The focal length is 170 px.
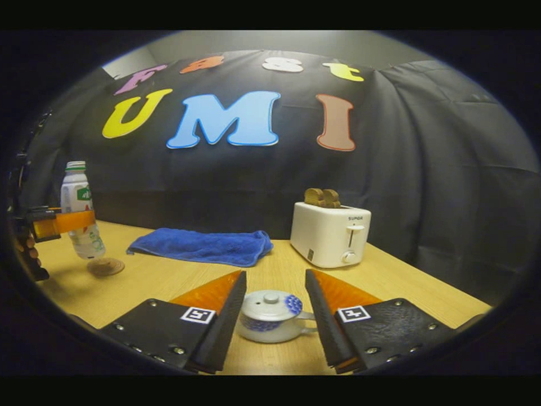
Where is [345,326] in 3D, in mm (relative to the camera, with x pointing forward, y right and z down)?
(49, 35, 61)

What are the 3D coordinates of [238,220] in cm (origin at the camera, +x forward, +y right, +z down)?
(51.4, -9.7, 5.9)

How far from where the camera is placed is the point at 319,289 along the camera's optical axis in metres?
0.101

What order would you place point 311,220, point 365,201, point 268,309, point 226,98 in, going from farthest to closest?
point 365,201, point 226,98, point 311,220, point 268,309

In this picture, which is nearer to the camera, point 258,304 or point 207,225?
point 258,304

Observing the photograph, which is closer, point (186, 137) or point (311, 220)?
point (311, 220)

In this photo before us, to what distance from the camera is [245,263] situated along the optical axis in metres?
0.334

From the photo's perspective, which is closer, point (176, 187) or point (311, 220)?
point (311, 220)

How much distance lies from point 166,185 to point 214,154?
0.197 meters

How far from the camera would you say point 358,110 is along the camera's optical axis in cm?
50.1

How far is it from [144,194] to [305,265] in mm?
576

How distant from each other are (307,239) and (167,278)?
1.073ft

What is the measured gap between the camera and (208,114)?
1.507ft

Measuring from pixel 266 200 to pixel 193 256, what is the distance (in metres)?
0.279

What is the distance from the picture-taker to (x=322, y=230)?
0.347m

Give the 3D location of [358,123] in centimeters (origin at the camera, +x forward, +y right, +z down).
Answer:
(50.7, 33.8, -35.2)

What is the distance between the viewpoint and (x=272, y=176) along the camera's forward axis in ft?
1.658

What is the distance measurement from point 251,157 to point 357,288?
0.471 metres

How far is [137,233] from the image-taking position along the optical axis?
429 mm

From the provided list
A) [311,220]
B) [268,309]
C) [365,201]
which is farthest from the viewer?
[365,201]

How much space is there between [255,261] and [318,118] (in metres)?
0.538

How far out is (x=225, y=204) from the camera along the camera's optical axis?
50.3 cm

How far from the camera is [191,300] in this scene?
80mm
